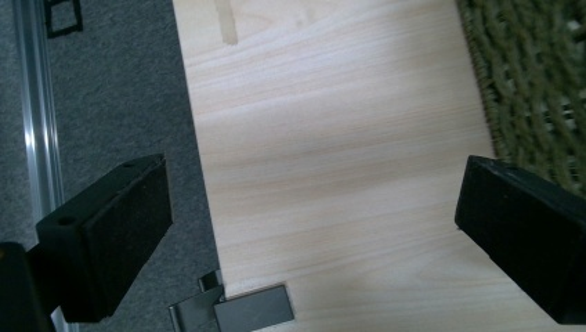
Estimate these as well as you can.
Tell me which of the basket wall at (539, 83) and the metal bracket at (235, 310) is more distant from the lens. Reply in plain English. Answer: The metal bracket is farther.
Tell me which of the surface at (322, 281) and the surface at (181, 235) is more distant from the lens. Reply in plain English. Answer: The surface at (181, 235) is farther.
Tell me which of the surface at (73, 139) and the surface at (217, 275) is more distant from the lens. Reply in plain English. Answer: The surface at (73, 139) is farther.
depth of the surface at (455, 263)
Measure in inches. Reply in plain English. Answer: Roughly 6.7 in.
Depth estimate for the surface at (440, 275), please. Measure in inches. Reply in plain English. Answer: The depth is 6.7 in.
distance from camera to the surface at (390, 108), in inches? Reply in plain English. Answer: 7.0 in.
